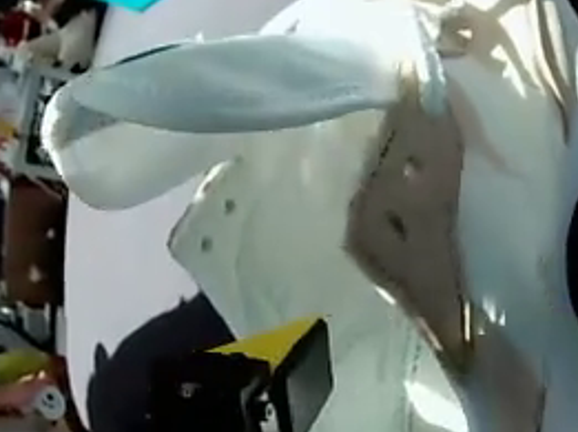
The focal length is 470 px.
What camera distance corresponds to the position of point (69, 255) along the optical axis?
741 millimetres

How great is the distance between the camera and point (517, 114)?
12.5 cm

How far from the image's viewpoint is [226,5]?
15.01 inches

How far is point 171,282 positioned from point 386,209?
0.347m

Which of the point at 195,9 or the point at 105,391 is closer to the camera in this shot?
the point at 195,9

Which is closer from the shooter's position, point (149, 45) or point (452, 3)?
point (452, 3)

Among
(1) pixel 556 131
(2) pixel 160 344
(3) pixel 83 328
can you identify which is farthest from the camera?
(3) pixel 83 328

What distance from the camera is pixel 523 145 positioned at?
124 mm

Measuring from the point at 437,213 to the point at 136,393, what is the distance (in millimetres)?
493

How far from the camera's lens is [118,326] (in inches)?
20.78

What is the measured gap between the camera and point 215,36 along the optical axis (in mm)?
388

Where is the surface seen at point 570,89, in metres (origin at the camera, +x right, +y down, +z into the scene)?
(0.092, -0.042, 0.131)

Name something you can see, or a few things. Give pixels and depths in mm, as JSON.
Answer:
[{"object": "shoe", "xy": [393, 251], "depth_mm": 90}]

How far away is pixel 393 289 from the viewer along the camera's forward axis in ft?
0.291

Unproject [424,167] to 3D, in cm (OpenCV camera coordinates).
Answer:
(3.0, -1.1, 9.9)

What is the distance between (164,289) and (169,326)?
33 mm

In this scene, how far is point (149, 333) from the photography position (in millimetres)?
450

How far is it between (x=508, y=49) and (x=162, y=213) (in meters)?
0.359
